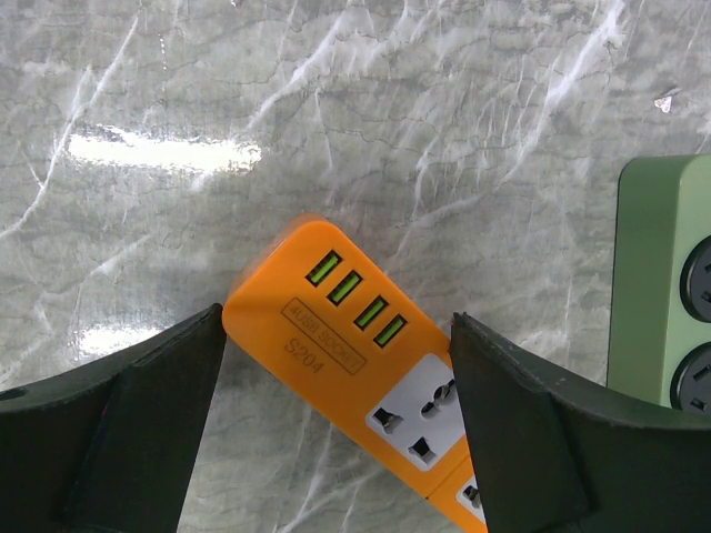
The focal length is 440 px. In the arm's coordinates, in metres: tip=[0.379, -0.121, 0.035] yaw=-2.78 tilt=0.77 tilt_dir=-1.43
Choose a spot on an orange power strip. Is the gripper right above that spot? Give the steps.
Orange power strip: pixel (333, 322)
Where the gripper would land: (336, 320)
Gap right in the picture ≈ -0.002 m
Gap up in the picture ≈ 0.002 m
Picture right, in the arm's axes = (cos(yaw), sin(yaw)) = (cos(-2.78), sin(-2.78)) = (-0.935, -0.354)
Picture up, in the arm's axes = (-sin(yaw), cos(yaw)) = (0.354, -0.935)
Move = gap right × picture right + gap up × picture up = -0.002 × (-0.935, -0.354) + 0.002 × (0.354, -0.935) = (0.003, -0.001) m
Goal = tip + move = (0.379, -0.121) + (0.003, -0.001) = (0.382, -0.122) m
Length of the move = √(0.003² + (-0.001)²) = 0.003 m
Lined up (within 0.02 m)? 0.003 < 0.02, so yes
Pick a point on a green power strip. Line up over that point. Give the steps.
Green power strip: pixel (667, 289)
Where the gripper would land: (336, 320)
Gap right in the picture ≈ 0.130 m
Gap up in the picture ≈ 0.008 m
Picture right, in the arm's axes = (cos(yaw), sin(yaw)) = (cos(-2.78), sin(-2.78)) = (-0.935, -0.354)
Picture up, in the arm's axes = (-sin(yaw), cos(yaw)) = (0.354, -0.935)
Move = gap right × picture right + gap up × picture up = 0.130 × (-0.935, -0.354) + 0.008 × (0.354, -0.935) = (-0.119, -0.053) m
Goal = tip + move = (0.379, -0.121) + (-0.119, -0.053) = (0.260, -0.174) m
Length of the move = √((-0.119)² + (-0.053)²) = 0.130 m
Lined up before the move (within 0.02 m)? 0.130 ≥ 0.02, so no
